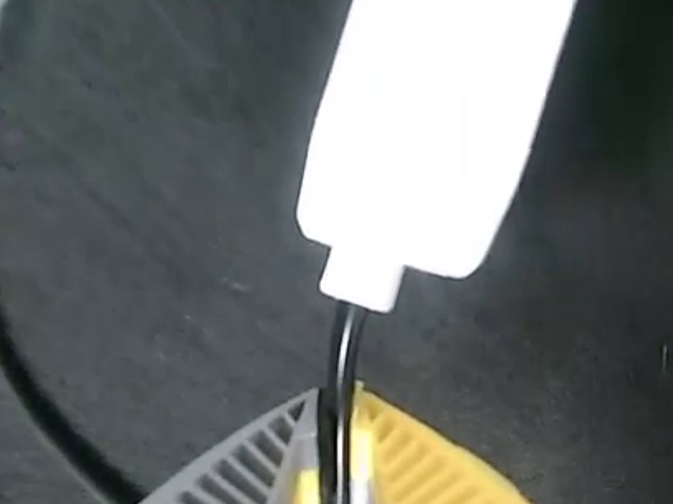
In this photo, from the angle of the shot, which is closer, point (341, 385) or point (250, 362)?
point (341, 385)

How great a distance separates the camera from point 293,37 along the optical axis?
144 mm

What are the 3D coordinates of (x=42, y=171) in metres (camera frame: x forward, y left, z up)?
(0.156, 0.059, 0.016)

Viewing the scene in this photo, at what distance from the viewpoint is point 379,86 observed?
0.355ft

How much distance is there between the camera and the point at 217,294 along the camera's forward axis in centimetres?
16.0

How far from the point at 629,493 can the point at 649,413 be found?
0.020 metres

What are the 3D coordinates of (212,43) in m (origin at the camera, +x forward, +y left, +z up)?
(0.146, 0.023, 0.039)

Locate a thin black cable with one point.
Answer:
[341, 344]

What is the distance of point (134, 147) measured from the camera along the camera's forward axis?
0.501 ft

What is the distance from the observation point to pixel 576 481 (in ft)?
0.537

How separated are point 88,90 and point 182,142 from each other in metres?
0.020

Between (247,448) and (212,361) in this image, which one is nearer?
(247,448)

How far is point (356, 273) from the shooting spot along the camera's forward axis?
0.117m

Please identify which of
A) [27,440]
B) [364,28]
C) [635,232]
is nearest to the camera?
[364,28]

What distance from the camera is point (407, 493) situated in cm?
10.2

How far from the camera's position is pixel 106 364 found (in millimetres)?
167

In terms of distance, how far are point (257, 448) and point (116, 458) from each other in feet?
0.245
